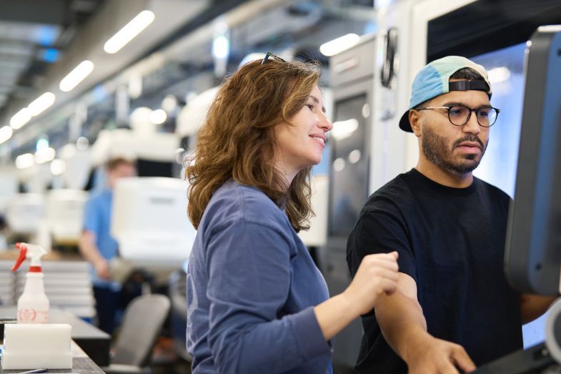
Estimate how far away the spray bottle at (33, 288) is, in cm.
201.4
